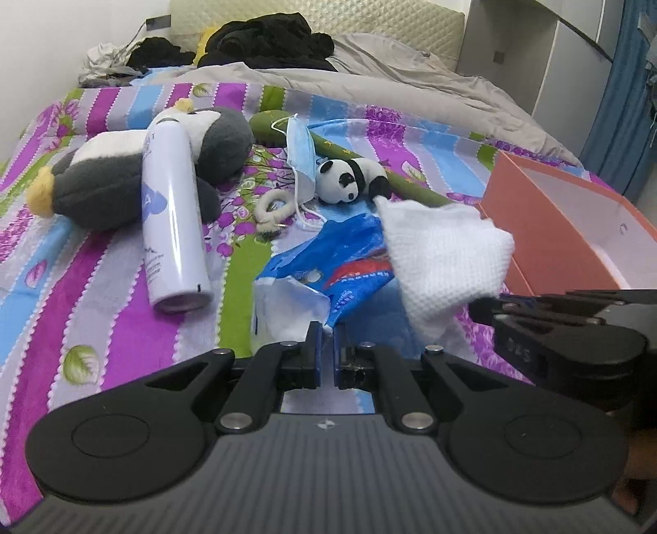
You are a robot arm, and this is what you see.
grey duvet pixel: (370, 86)
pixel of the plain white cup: no plain white cup in this image
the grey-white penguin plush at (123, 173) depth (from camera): 10.4 in
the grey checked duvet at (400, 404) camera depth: not in the image
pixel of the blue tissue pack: (329, 263)
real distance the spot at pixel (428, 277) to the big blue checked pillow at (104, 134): big blue checked pillow not found
